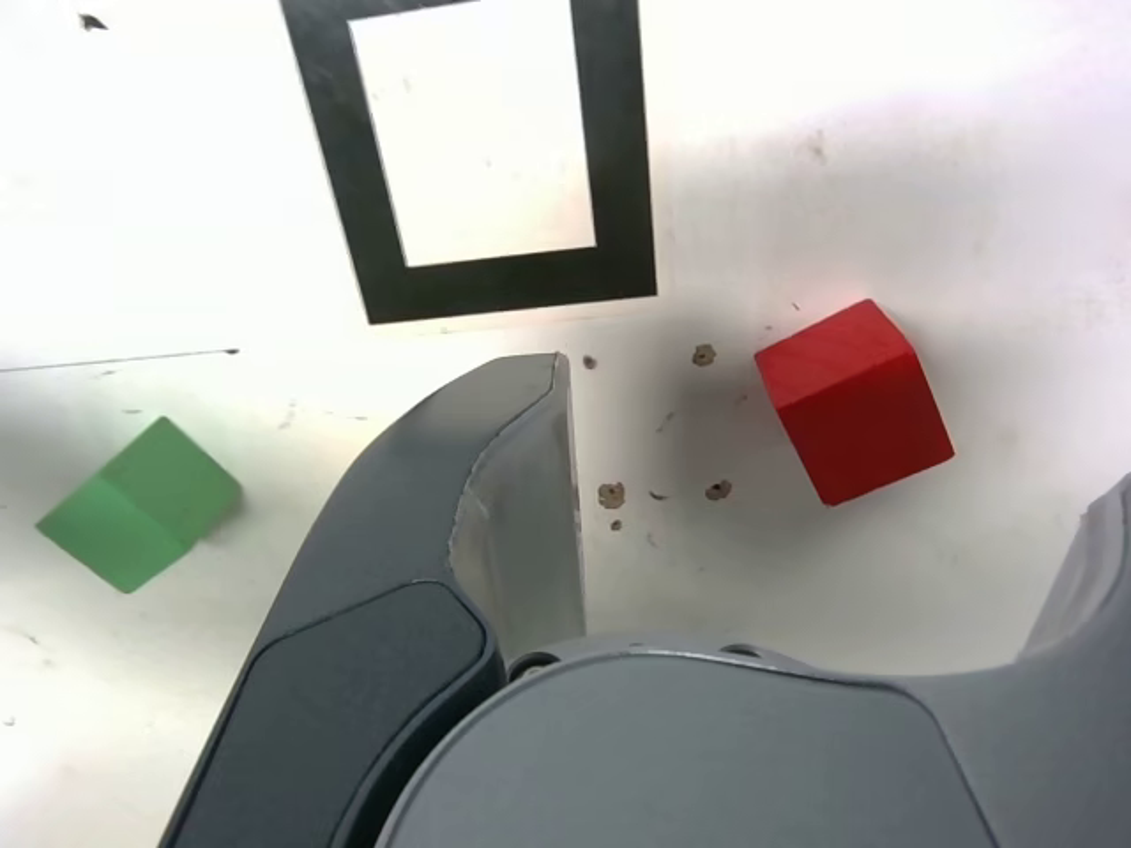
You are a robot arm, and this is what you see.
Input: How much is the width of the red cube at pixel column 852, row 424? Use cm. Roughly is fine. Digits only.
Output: 4
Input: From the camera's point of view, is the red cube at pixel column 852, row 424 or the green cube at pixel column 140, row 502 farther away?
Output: green cube
